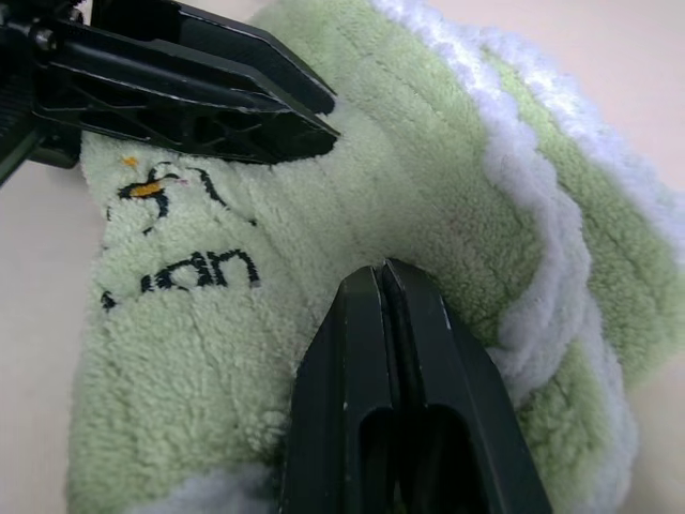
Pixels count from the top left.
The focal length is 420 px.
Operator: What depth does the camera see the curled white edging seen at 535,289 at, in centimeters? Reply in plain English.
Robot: Looking through the camera, the curled white edging seen at 535,289 is about 7.3 centimeters away.
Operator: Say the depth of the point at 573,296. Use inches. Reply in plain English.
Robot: The range from the camera to the point at 573,296 is 2.8 inches.
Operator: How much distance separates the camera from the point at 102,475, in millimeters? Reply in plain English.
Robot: The point at 102,475 lies at roughly 61 millimeters from the camera.
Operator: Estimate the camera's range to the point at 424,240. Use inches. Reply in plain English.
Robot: From the viewpoint of this photo, the point at 424,240 is 3.6 inches away.
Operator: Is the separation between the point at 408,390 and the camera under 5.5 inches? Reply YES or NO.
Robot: YES
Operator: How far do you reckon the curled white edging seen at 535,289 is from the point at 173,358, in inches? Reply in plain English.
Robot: The straight-line distance between the curled white edging seen at 535,289 and the point at 173,358 is 2.5 inches.
